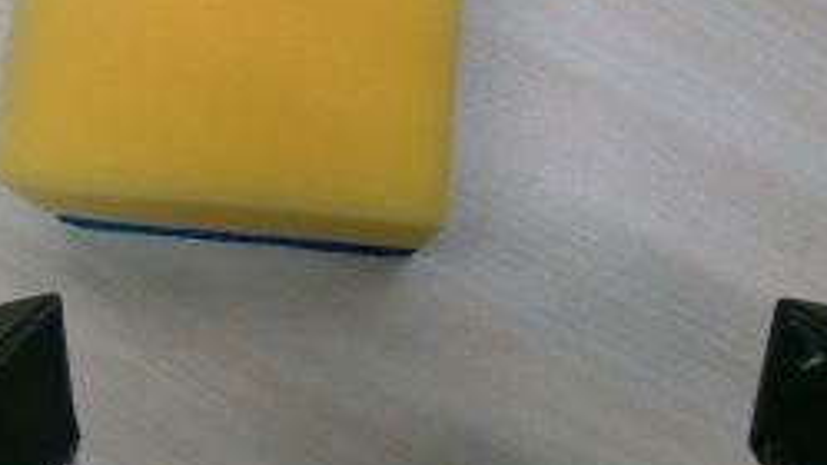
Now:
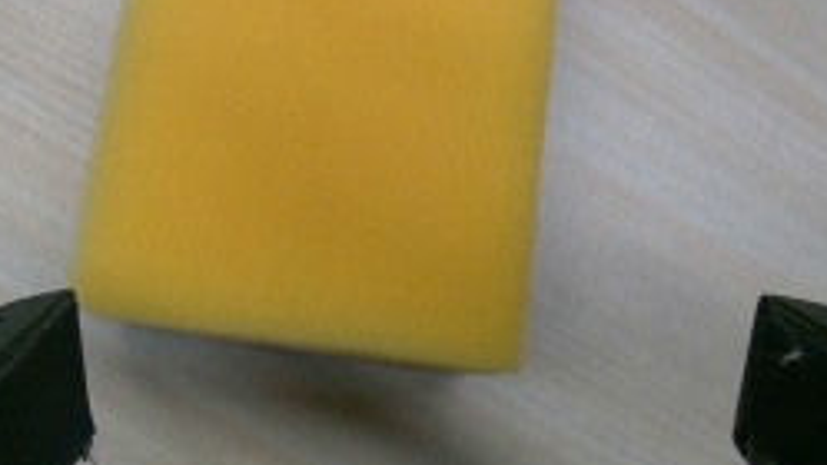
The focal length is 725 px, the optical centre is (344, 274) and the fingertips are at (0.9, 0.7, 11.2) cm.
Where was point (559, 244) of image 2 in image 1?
[503, 128]
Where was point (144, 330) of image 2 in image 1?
[80, 223]
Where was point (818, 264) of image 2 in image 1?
[772, 137]
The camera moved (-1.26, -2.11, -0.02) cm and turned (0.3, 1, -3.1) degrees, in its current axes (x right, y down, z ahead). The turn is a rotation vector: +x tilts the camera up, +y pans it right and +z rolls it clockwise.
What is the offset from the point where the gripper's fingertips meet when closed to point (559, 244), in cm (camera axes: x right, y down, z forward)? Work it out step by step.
In image 1: (503, 128)
Lens distortion: small
Without the rotation = (503, 128) rotated by (-0.3, -1, 3.1) degrees = (497, 141)
Parallax in y = 141 - 244 = -103 px
Pixels from centre = 141 - 274 = -133 px
Depth = (focal length · move down - pixels from centre · move ahead) / parallax = (725 · (-2.11) - (-133) · (-0.02)) / (-103) = (-1529.75 - 2.66) / (-103) = -1532.41 / (-103) = 14.9 cm
Right of the camera = (x - centre x) · depth / focal length = (559 - 344) · 14.9 / 725 = 4.4 cm
Down from the camera = (y - centre y) · depth / focal length = (244 - 274) · 14.9 / 725 = -0.6 cm
Offset = (right, down, depth) - fingertips = (4.4, -0.6, 14.9) - (0.9, 0.7, 11.2) = (3.5, -1.3, 3.7) cm
Between the fingers? no
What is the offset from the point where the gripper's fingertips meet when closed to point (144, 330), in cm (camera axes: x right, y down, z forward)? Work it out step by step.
In image 1: (80, 223)
Lens distortion: small
Without the rotation = (80, 223) rotated by (-0.3, -1, 3.1) degrees = (69, 212)
Parallax in y = 212 - 330 = -118 px
Pixels from centre = 212 - 274 = -62 px
Depth = (focal length · move down - pixels from centre · move ahead) / parallax = (725 · (-2.11) - (-62) · (-0.02)) / (-118) = (-1529.75 - 1.24) / (-118) = -1530.99 / (-118) = 13.0 cm
Right of the camera = (x - centre x) · depth / focal length = (144 - 344) · 13.0 / 725 = -3.6 cm
Down from the camera = (y - centre y) · depth / focal length = (330 - 274) · 13.0 / 725 = 1.0 cm
Offset = (right, down, depth) - fingertips = (-3.6, 1.0, 13.0) - (0.9, 0.7, 11.2) = (-4.5, 0.3, 1.8) cm
Between the fingers? no
